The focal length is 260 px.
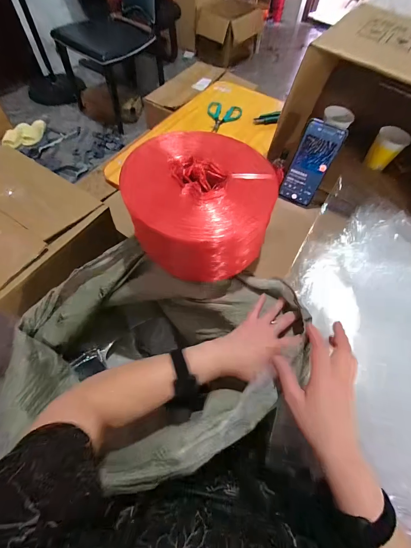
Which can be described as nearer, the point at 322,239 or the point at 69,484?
the point at 69,484

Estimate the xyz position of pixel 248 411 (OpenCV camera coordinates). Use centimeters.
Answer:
(5.7, 18.3, 34.7)

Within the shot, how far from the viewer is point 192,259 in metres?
0.486

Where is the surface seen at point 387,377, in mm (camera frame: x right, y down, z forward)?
(286, 163, 408)

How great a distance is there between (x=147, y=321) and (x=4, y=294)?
1.143ft

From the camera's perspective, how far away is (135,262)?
0.547 m

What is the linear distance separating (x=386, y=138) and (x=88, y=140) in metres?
1.750

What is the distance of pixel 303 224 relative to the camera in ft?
1.832

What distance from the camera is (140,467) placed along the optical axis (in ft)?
1.001

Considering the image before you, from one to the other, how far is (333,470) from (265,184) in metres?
0.402

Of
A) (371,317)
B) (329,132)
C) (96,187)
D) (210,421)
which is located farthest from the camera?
(96,187)

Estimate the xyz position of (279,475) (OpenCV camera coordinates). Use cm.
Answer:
(10.9, 29.4, 37.9)

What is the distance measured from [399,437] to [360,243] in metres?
0.322

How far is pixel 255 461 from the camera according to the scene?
39.9 centimetres

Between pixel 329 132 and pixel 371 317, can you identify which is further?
pixel 329 132

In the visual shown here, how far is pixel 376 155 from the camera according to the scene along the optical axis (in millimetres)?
637

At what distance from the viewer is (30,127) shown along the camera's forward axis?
172.0 cm

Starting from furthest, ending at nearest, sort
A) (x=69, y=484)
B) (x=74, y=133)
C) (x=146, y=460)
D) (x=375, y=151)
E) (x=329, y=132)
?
(x=74, y=133), (x=375, y=151), (x=329, y=132), (x=146, y=460), (x=69, y=484)

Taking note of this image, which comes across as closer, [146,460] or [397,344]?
[146,460]

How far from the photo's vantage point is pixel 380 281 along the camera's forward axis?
467 mm

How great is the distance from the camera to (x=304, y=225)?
0.558 metres

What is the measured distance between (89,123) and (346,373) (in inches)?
87.46

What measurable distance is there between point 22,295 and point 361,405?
2.497 ft
